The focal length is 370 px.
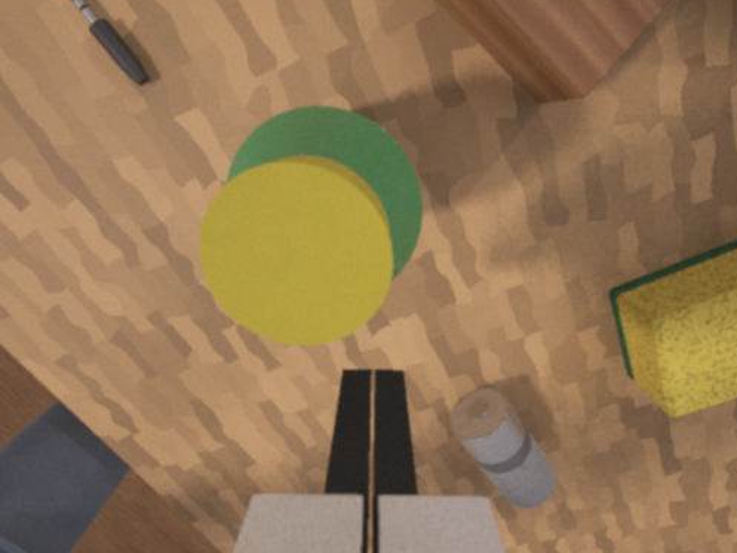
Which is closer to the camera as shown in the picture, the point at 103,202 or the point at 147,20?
the point at 147,20

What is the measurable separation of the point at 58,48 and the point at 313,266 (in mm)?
162

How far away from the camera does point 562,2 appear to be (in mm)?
106

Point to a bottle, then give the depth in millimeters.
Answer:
[310,226], 56 millimeters

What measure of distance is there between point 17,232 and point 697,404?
318mm

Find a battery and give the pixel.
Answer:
(503, 446)

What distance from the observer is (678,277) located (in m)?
0.161

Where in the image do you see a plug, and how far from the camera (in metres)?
[108,39], 0.138 metres

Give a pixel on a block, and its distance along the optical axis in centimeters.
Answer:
(547,5), 10.6 centimeters

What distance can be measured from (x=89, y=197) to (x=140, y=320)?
0.061 meters

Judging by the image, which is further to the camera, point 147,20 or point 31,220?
point 31,220

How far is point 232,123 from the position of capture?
154 mm

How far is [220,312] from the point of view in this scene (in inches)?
7.32

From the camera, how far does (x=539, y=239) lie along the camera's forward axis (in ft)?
0.553

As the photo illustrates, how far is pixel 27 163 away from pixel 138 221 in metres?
0.047

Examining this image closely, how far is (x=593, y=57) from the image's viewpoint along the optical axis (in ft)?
0.361

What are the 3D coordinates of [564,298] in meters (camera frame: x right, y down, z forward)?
(0.098, 0.012, 0.179)

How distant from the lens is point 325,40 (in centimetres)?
14.3

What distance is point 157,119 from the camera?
0.154 metres

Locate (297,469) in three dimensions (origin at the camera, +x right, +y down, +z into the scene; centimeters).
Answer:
(-4.4, 12.1, 22.6)
